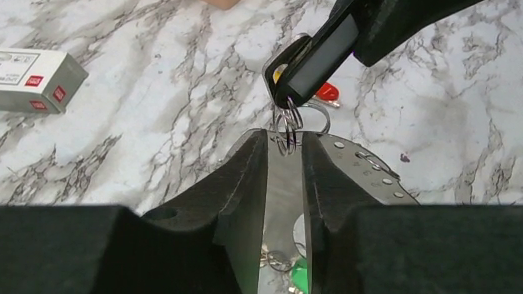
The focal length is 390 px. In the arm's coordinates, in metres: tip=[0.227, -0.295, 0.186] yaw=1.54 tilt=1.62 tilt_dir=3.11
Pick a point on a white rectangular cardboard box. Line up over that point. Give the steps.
White rectangular cardboard box: pixel (20, 79)
Where the gripper would land: (284, 141)
Error right in the image ≈ -0.255 m
Error up in the image ≈ 0.163 m
Image right, in the arm's axes = (cos(yaw), sin(yaw)) = (cos(1.54), sin(1.54)) = (0.031, 1.000)
Image up, in the arm's axes = (-sin(yaw), cos(yaw)) = (-1.000, 0.031)
Move = error right × image right + error up × image up = -0.255 × (0.031, 1.000) + 0.163 × (-1.000, 0.031) = (-0.171, -0.250) m
Target = tip + move = (0.227, -0.295) + (-0.171, -0.250) = (0.056, -0.545) m
Distance to move = √((-0.171)² + (-0.250)²) = 0.303 m
Already lined up (within 0.02 m)? 0.303 ≥ 0.02, so no
